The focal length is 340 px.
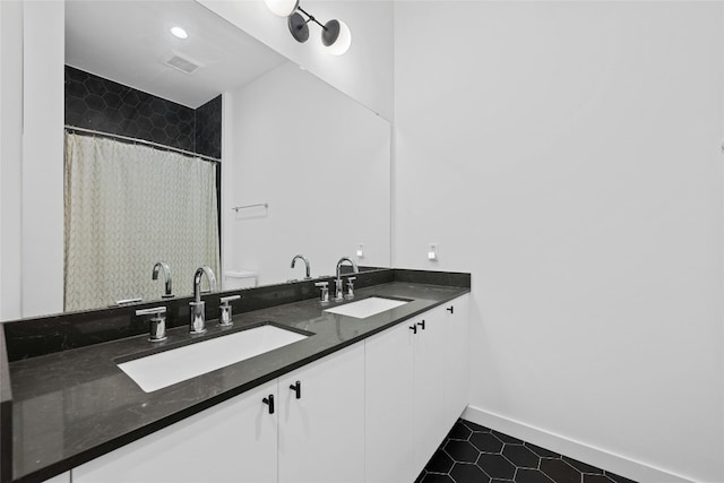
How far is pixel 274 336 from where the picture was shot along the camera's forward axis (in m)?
1.30

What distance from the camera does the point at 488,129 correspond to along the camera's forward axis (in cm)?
205

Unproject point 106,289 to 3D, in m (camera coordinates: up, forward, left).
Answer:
(-0.15, 1.08, 0.82)

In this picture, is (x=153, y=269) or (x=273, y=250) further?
(x=273, y=250)

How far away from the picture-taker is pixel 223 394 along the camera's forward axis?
2.35 ft

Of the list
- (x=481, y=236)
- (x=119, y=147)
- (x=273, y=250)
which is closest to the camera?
(x=119, y=147)

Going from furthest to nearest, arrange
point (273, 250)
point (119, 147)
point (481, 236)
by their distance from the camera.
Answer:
point (481, 236)
point (273, 250)
point (119, 147)

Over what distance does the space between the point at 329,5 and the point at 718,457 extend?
293cm

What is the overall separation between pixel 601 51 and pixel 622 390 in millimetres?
1696

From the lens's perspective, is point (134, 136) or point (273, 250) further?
point (273, 250)

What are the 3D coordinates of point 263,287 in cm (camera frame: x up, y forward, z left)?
(-21, 155, 46)

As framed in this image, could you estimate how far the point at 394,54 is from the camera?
249 cm

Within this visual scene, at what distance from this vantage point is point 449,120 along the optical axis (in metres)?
2.20

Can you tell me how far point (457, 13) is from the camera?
7.14ft

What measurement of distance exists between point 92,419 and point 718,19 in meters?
2.51

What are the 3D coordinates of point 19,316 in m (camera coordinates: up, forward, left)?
(-0.20, 0.91, 0.93)

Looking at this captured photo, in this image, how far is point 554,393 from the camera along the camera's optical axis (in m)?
1.83

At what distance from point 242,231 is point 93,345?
26.0 inches

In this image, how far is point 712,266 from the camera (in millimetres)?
1447

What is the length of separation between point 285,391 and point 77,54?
1.18 metres

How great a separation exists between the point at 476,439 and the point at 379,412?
3.46ft

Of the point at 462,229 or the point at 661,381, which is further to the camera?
the point at 462,229

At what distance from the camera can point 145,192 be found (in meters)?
1.17
